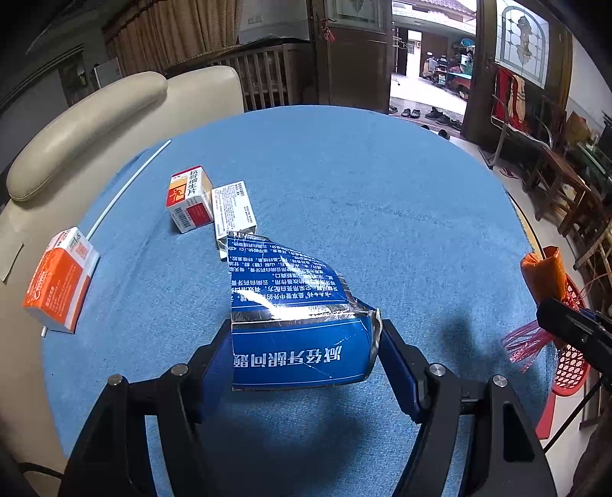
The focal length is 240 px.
The camera is separated from pixel <231, 339> by 10.1 cm.
From the viewpoint of this photo, pixel <279, 208> is 27.8 cm away.
Pixel <202, 233> has a depth from the camera of 26.3 cm.
